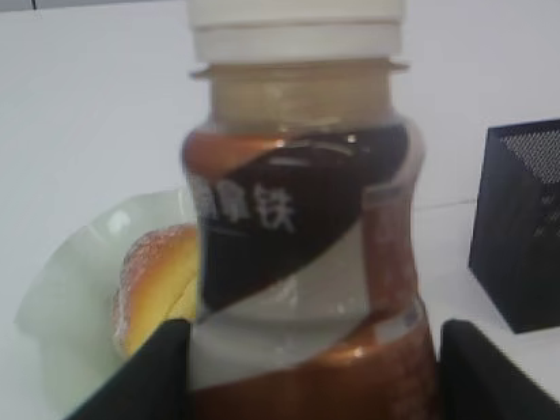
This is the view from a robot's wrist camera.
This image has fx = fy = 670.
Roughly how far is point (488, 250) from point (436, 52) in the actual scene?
43.5 centimetres.
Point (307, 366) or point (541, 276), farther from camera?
Point (541, 276).
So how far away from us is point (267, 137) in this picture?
9.0 centimetres.
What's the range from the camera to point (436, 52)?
80.7 centimetres.
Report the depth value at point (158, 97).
72.7 centimetres.
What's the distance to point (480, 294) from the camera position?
44.8 centimetres.
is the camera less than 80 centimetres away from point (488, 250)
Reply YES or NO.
YES.
